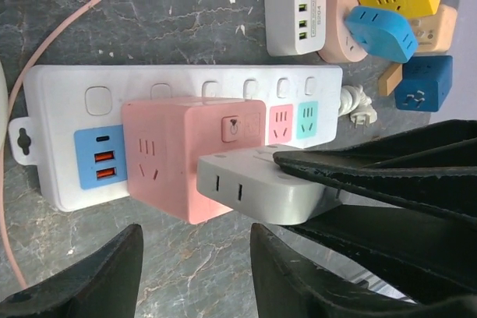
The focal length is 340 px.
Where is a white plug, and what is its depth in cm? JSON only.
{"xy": [243, 181], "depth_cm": 13.5}
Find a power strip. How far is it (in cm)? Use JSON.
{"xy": [296, 21], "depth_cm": 27.9}
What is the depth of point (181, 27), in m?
0.24
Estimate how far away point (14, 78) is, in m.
0.18
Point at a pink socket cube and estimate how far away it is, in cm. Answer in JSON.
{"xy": [178, 128], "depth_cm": 16.2}
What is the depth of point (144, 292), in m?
0.28
